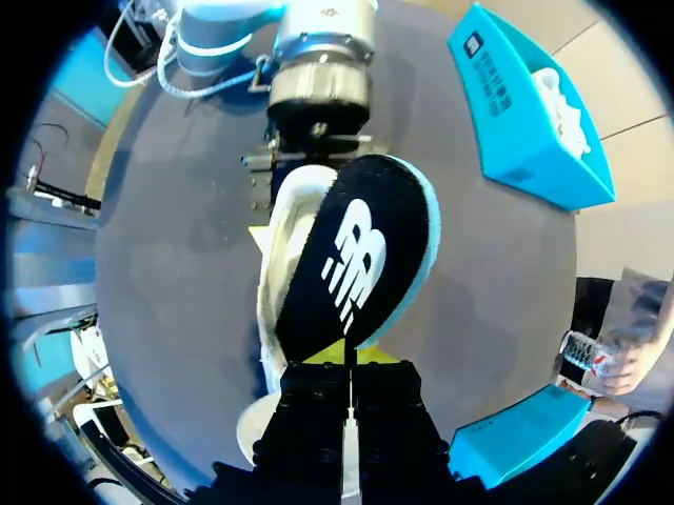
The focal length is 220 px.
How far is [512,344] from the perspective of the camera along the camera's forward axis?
0.277m

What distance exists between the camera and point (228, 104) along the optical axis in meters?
0.221

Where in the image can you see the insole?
(363, 247)

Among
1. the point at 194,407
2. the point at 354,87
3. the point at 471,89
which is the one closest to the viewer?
the point at 354,87

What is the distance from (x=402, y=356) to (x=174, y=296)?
0.299 m

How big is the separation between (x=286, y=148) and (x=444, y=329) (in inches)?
10.69

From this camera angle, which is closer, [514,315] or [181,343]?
[181,343]

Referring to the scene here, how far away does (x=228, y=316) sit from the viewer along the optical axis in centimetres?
22.2

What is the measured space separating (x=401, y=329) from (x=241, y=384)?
0.214m

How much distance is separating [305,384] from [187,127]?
0.353 meters

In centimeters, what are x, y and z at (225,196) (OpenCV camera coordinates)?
(-14.9, -7.4, 22.3)

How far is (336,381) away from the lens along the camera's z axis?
3.08 inches

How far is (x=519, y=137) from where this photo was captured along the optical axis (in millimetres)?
184

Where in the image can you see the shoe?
[281,264]

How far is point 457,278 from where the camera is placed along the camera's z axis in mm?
261

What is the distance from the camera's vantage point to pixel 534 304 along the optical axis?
0.285m

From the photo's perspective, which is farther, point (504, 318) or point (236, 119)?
point (504, 318)

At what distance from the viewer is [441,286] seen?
0.258 meters

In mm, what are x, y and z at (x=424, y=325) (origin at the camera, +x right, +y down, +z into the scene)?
(89, 82, 254)
